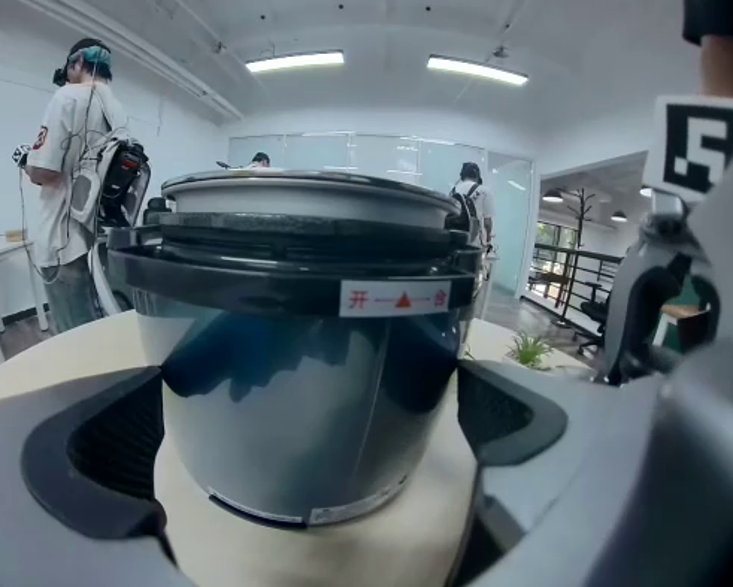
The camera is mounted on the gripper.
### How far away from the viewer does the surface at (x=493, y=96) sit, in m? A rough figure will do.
2.9

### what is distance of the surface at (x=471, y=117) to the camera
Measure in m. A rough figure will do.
3.0

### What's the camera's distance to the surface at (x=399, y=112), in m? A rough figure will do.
3.0

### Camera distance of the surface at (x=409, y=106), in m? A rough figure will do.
3.0

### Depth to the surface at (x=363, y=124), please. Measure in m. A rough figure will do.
3.1

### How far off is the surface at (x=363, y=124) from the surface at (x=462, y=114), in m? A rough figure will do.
1.7

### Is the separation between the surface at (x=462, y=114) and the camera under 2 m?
Nope.

